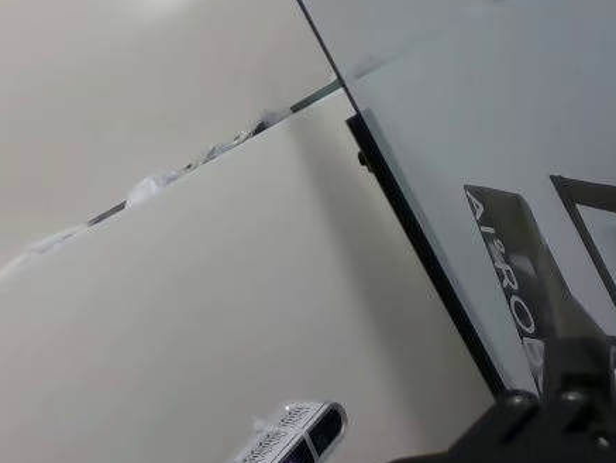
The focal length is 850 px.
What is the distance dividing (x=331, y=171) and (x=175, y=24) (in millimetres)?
318

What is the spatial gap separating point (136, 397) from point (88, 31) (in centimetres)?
49.4

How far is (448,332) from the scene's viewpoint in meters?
1.054

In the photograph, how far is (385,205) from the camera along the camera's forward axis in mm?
1054

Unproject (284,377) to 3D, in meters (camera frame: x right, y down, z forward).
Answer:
(-0.029, 0.181, 1.064)

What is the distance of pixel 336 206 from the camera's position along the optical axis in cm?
105.5

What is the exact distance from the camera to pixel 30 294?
3.546 feet

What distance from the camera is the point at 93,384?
1.076 metres

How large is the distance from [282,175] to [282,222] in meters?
0.058

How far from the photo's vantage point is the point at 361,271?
1.056 m

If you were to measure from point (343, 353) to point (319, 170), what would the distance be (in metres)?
0.229

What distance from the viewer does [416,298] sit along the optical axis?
1.053m

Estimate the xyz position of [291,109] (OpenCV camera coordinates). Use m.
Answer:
(-0.022, -0.160, 1.123)

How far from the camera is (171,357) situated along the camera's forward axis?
3.511ft

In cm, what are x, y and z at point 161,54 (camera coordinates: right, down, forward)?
(-19.8, -24.1, 118.0)

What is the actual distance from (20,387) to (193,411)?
212mm

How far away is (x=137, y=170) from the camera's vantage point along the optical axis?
3.898 ft

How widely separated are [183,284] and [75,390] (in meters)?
0.184
